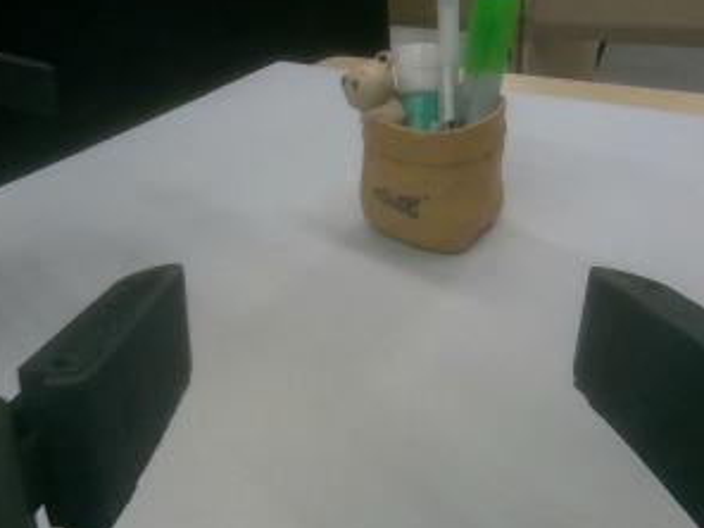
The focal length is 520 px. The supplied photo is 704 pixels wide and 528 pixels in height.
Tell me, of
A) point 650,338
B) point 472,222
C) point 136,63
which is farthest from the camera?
point 136,63

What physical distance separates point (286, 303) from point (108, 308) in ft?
0.70

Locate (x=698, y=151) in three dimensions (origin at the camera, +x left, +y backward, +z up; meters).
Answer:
(-0.234, -0.355, 0.077)

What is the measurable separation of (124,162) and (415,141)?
1.083 feet

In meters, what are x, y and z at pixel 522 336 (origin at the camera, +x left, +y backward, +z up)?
(-0.080, -0.246, -0.034)

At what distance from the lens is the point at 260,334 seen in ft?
0.89

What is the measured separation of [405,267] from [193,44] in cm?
76.7

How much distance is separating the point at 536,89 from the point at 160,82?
61.2cm

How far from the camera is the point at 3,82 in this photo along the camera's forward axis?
0.25m

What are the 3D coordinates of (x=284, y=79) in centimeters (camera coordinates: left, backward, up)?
(8.0, -60.2, 21.7)

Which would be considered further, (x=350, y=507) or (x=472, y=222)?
(x=472, y=222)

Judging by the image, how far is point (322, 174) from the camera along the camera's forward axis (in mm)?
403

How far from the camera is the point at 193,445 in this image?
0.730 feet

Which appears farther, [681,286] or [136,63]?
[136,63]

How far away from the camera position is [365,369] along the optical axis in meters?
0.24

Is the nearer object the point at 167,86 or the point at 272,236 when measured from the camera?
the point at 272,236

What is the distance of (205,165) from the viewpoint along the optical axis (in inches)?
17.63

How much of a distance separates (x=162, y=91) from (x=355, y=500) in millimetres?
827

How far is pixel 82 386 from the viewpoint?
0.06 m

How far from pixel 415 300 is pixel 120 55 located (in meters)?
0.73

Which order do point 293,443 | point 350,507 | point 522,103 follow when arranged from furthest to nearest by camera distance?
1. point 522,103
2. point 293,443
3. point 350,507

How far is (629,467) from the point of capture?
7.50 inches

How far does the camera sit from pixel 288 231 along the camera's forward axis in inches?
13.59
